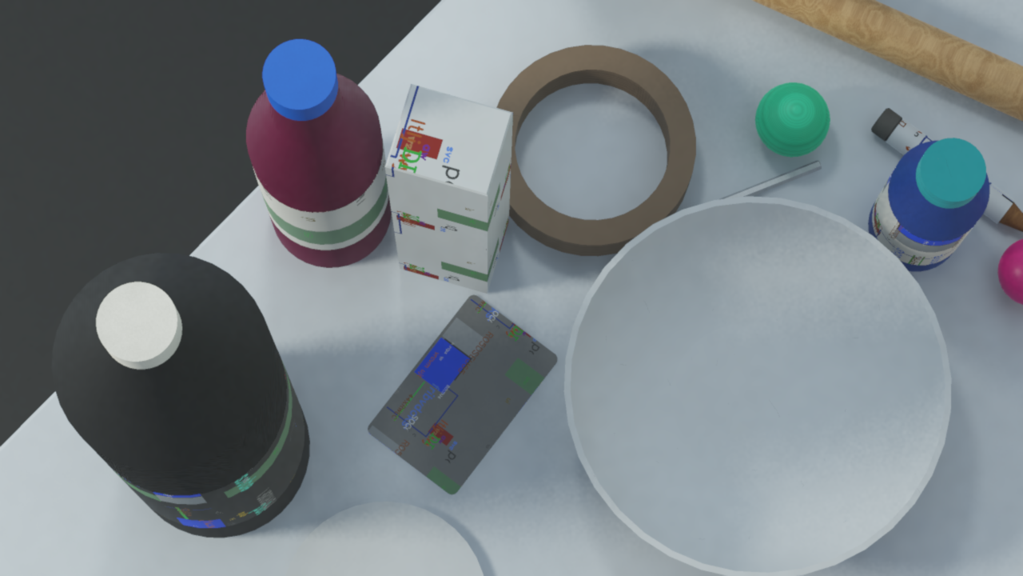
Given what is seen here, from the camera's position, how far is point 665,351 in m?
1.289

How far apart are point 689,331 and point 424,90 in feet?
0.787

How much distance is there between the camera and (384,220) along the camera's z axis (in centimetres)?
127.8

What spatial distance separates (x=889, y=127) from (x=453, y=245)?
23.9cm

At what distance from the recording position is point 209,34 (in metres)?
1.964

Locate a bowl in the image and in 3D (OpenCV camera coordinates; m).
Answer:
(758, 387), at (0.120, 0.048, 1.286)

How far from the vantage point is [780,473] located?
1.278 meters

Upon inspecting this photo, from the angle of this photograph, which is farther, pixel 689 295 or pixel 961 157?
pixel 689 295

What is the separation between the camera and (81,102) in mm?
1952

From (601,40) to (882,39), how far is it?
14.0 cm

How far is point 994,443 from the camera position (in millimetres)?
1286

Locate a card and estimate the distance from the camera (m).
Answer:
[462,394], 1.287 m

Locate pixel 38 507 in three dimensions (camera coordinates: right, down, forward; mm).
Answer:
(-228, 106, 1275)

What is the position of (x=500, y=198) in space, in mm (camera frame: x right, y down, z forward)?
(-5, -41, 1192)

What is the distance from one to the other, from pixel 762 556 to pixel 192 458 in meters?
0.321

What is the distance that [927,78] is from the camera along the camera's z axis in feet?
4.305

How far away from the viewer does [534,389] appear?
4.227ft

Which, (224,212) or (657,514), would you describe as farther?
(224,212)
